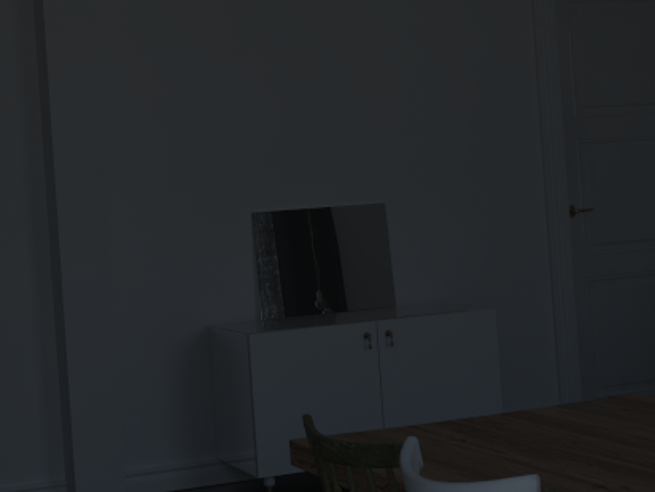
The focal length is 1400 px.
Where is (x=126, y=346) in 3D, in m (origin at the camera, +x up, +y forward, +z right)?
(-0.45, 6.34, -0.91)

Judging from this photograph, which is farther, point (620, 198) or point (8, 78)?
point (620, 198)

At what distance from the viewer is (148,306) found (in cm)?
638

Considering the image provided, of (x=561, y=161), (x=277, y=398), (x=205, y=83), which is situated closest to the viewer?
(x=277, y=398)

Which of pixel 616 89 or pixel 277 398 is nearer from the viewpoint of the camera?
pixel 277 398

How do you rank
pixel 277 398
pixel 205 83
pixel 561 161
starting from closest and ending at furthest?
1. pixel 277 398
2. pixel 205 83
3. pixel 561 161

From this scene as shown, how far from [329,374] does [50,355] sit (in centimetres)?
125

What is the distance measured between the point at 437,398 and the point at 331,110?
1466mm

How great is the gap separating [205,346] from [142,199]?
74 centimetres

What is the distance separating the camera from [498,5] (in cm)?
708

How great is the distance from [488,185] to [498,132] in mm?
271

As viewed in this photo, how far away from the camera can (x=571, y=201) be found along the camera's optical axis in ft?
24.0

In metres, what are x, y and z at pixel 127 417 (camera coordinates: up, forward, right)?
(-0.78, 6.35, -0.91)

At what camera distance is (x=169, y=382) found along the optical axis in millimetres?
6421

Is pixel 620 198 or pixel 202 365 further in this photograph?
pixel 620 198

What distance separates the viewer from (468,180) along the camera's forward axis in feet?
23.0

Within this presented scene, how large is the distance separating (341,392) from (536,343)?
4.76 feet

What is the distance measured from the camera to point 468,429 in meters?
3.52

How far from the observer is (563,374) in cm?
722

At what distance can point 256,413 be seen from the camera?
5994 mm

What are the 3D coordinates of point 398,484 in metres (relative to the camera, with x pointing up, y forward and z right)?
(-0.49, 2.93, 0.14)

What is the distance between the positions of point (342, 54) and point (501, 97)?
896 millimetres

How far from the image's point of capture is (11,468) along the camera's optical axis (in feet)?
20.1
